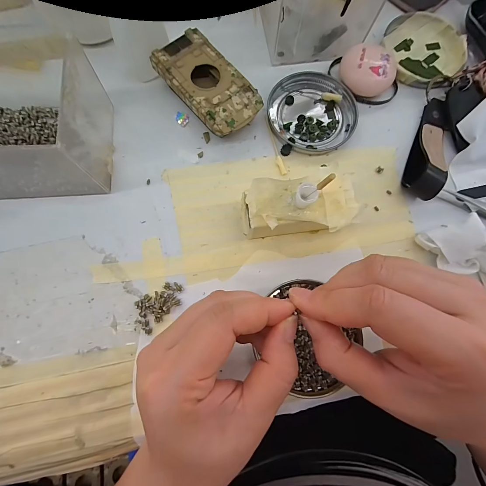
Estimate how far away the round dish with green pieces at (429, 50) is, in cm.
26.2
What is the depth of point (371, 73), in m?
0.23
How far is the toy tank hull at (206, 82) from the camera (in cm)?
23.3
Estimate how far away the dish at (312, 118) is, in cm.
24.2
